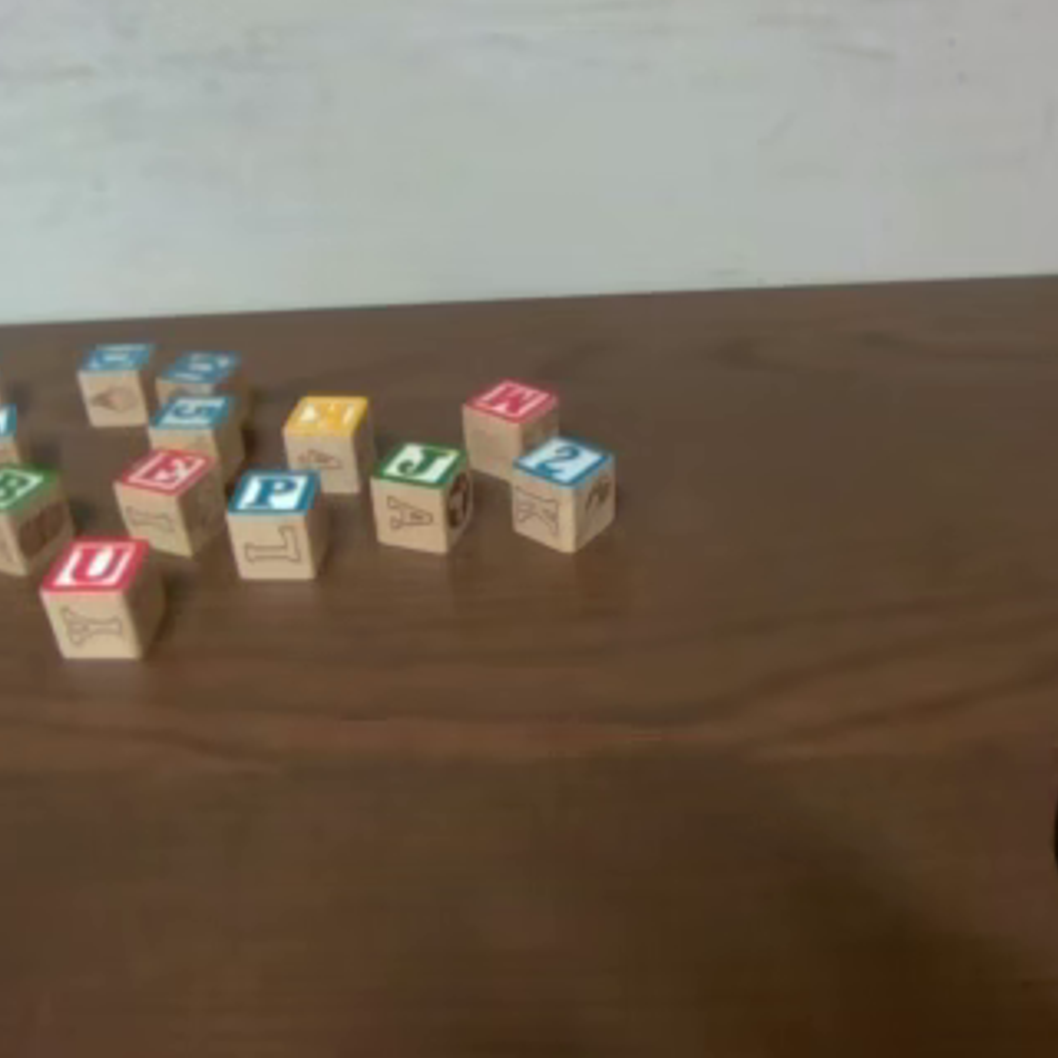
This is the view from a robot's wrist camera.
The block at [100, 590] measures 1.6 in across.
